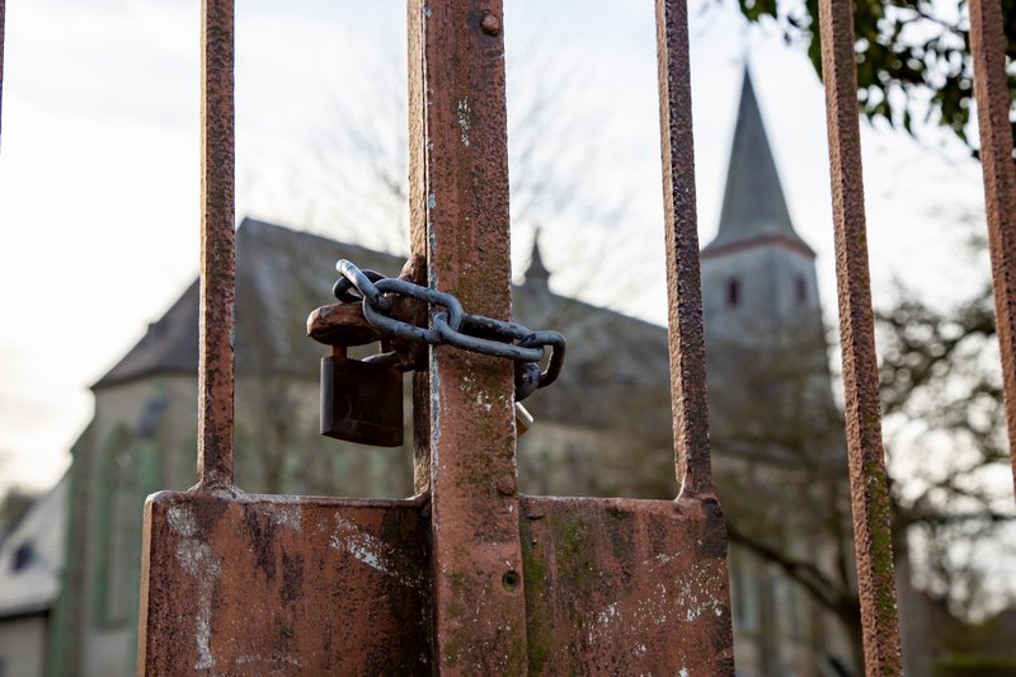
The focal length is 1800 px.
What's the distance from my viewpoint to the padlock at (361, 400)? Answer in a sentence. The depth is 37.8 inches.
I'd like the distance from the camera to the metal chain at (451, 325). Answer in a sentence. I'd estimate 37.3 inches.
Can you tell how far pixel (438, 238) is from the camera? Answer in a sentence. Pixel (438, 238) sits about 37.6 inches away.
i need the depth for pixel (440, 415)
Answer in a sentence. It's roughly 37.3 inches from the lens.
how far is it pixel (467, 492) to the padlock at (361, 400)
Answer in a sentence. That's roughly 3.0 inches.
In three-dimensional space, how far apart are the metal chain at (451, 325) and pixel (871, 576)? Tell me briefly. Best guess: 10.5 inches.
